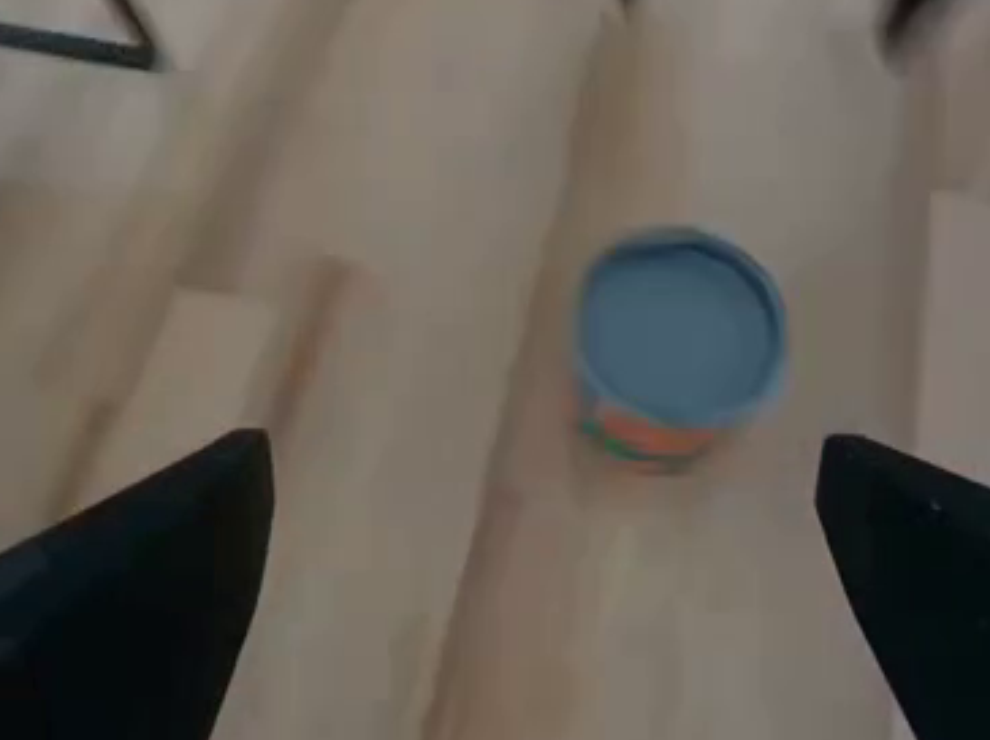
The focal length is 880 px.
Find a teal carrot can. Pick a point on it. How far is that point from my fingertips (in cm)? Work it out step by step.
Where the fingertips would meet: at (561, 482), depth ≈ 11.0 cm
Teal carrot can: at (682, 315), depth ≈ 26.5 cm
Forward = object depth - fingertip depth = 26.5 - 11.0 = 15.5 cm
Right of the fingertips ≈ 5.1 cm
Down from the fingertips ≈ -2.3 cm
Distance = √(forward² + right² + down²) = √(15.5² + 5.1² + (-2.3)²) = 16.5 cm
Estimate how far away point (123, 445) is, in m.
0.311
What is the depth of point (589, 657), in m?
0.277
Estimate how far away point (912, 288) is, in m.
0.321
